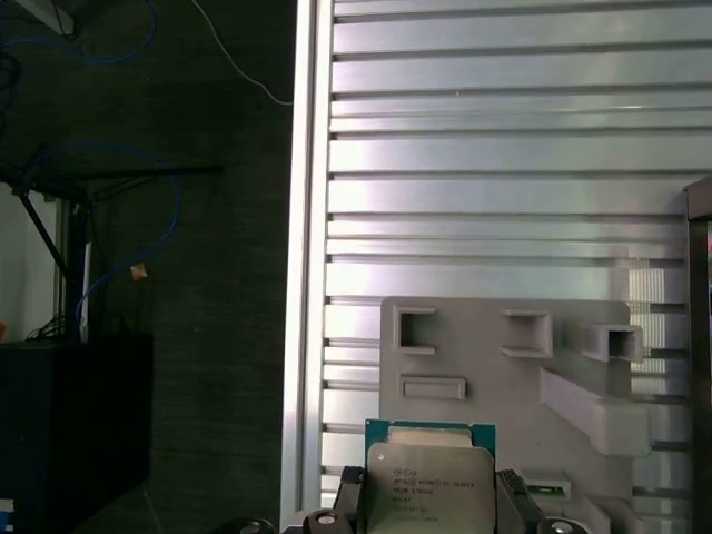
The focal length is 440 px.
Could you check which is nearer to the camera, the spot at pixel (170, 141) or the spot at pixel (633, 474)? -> the spot at pixel (633, 474)
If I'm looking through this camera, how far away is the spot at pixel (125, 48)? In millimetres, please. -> 1375 mm
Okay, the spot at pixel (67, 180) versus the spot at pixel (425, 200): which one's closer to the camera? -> the spot at pixel (425, 200)
